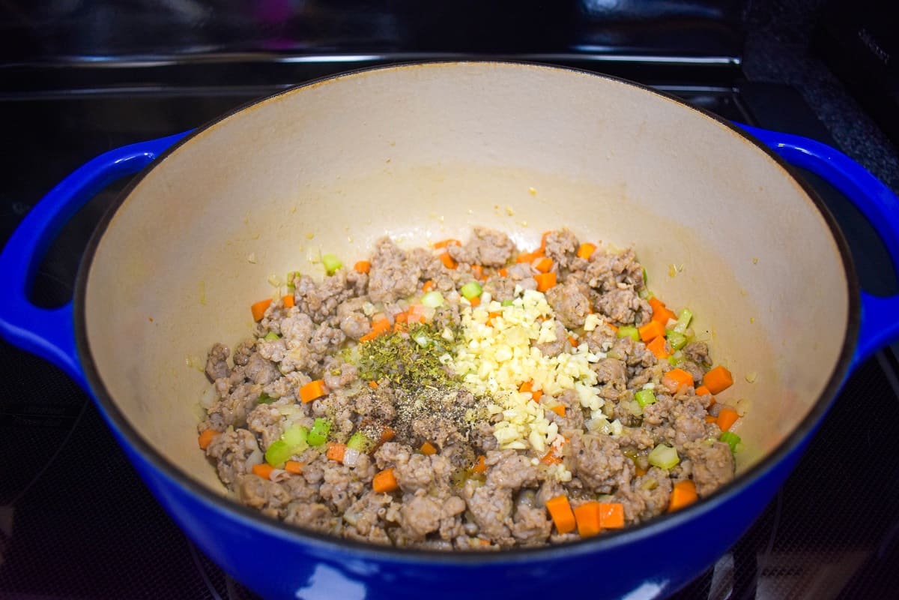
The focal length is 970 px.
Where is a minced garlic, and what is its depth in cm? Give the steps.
Position in the image: (518, 365)
Endpoints: (484, 302), (568, 475)
Size in pixels = sqrt((568 - 484)^2 + (475 - 302)^2) = 192 px
Real size: about 8.5 cm
Distance = focal length * real size / size in pixels = 970 * 8.5 / 192 = 42.9 cm
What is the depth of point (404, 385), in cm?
42.0
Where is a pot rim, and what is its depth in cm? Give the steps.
Position in the image: (467, 556)
Endpoints: (89, 383), (844, 378)
Size in pixels = sqrt((844 - 89)^2 + (383 - 378)^2) = 755 px
Real size: about 22.4 cm
Distance = focal length * real size / size in pixels = 970 * 22.4 / 755 = 28.8 cm
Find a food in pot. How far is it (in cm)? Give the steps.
Position in the image: (468, 398)
Endpoints: (207, 407), (729, 380)
Size in pixels = sqrt((729 - 207)^2 + (407 - 380)^2) = 523 px
Real size: about 22.5 cm
Distance = focal length * real size / size in pixels = 970 * 22.5 / 523 = 41.7 cm
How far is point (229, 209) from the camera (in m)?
0.43
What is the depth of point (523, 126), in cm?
45.9
